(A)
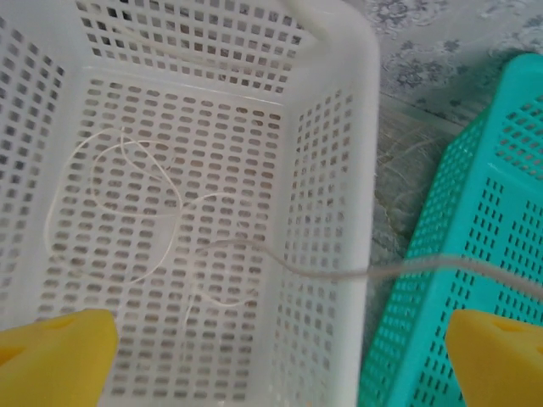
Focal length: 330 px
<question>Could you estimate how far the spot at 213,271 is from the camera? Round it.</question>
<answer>It's about 28 cm away.</answer>
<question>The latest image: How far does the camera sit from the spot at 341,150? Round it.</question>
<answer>Looks like 23 cm.</answer>
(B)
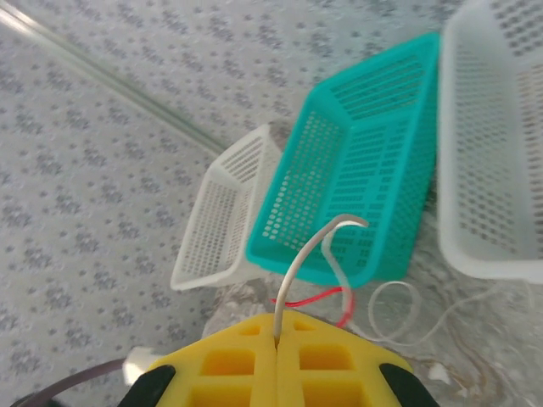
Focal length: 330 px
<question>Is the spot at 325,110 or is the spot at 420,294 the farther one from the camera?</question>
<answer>That's the spot at 325,110.</answer>
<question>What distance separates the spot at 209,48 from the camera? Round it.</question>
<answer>I'd say 61 cm.</answer>
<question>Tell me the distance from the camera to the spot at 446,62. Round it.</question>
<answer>It's about 38 cm away.</answer>
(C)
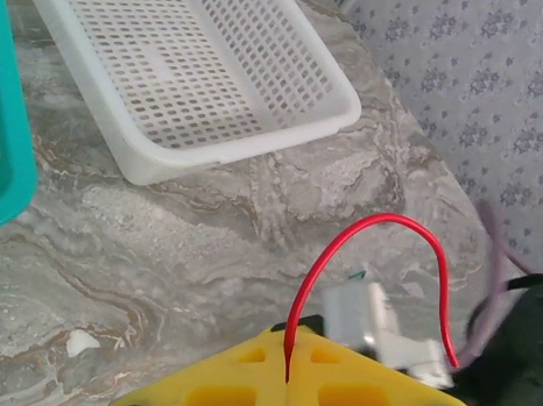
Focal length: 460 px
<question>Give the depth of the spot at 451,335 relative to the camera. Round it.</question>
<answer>Its depth is about 52 cm.</answer>
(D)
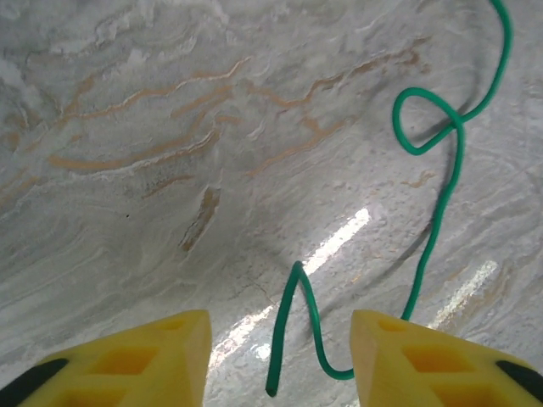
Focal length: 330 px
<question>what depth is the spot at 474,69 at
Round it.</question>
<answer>Close to 14 cm.</answer>
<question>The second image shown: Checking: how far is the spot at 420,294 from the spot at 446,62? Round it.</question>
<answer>approx 27 cm</answer>
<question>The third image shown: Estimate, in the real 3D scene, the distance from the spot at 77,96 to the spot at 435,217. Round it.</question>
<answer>Roughly 47 cm.</answer>
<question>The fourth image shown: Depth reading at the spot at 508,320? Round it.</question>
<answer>Estimated at 16 cm.</answer>
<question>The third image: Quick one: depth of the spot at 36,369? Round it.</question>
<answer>It's about 31 cm away.</answer>
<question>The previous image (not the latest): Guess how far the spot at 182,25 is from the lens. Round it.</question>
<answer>Roughly 54 cm from the viewpoint.</answer>
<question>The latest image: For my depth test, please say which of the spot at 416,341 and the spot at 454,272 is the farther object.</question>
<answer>the spot at 454,272</answer>
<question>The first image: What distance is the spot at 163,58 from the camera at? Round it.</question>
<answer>That's 28 cm.</answer>
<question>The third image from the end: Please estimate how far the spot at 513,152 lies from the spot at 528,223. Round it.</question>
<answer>Somewhere around 9 cm.</answer>
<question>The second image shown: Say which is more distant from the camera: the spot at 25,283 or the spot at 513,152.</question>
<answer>The spot at 25,283 is the more distant one.</answer>
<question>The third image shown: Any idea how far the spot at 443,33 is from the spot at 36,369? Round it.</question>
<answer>Close to 73 cm.</answer>
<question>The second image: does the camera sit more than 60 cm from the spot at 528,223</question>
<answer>no</answer>
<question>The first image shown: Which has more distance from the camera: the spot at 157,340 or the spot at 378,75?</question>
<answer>The spot at 157,340, I'd say.</answer>
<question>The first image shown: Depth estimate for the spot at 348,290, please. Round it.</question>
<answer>20 cm, roughly.</answer>
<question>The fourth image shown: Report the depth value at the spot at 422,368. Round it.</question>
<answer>7 cm or so.</answer>
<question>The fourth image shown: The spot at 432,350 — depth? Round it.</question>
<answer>Around 7 cm.</answer>
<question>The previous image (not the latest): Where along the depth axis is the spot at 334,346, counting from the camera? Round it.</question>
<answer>Its depth is about 8 cm.</answer>
